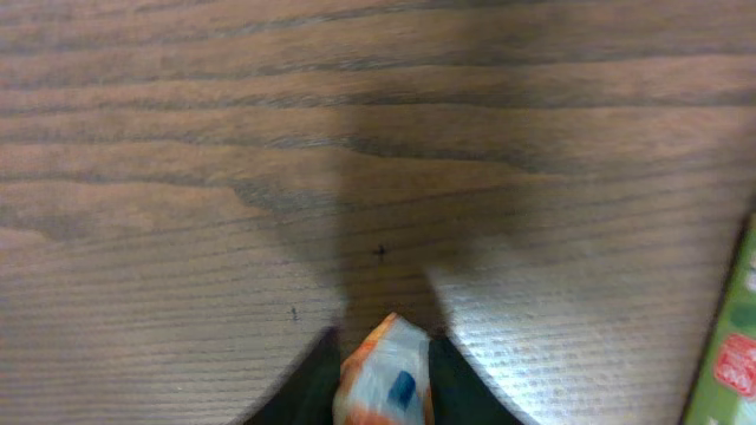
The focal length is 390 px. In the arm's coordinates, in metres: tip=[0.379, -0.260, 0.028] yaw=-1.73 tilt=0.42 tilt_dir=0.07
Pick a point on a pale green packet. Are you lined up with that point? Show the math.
Pale green packet: at (723, 401)
Where the gripper would land: (388, 309)
Offset right in the image ~ 0.100 m
Offset up in the image ~ -0.021 m
Image right, in the arm's axes = (cos(yaw), sin(yaw)) = (cos(-1.73), sin(-1.73)) = (-0.159, -0.987)
Image up, in the arm's axes = (-sin(yaw), cos(yaw)) = (0.987, -0.159)
Move = offset right * image right + offset up * image up = 0.100 * (-0.159, -0.987) + (-0.021) * (0.987, -0.159) = (-0.037, -0.095) m
New position = tip + move = (0.379, -0.260) + (-0.037, -0.095) = (0.342, -0.355) m
Length of the move = sqrt((-0.037)**2 + (-0.095)**2) = 0.102 m
Lined up (within 0.02 m)? 0.102 >= 0.02, so no
